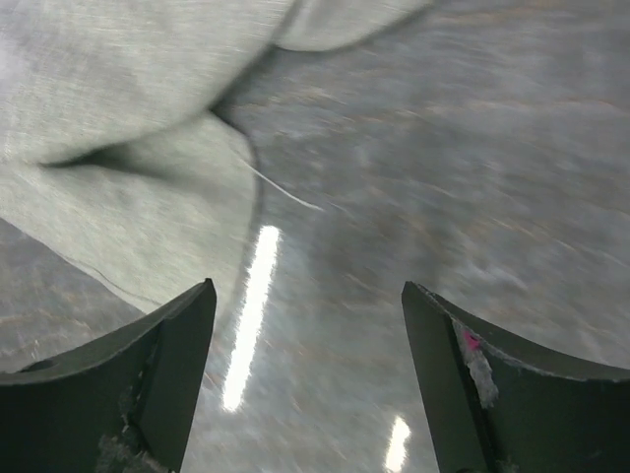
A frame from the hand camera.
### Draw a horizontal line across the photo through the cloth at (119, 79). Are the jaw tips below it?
yes

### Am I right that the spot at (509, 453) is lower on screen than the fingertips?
yes

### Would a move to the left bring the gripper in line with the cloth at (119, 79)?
yes

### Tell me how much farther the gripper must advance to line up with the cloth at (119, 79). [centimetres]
11

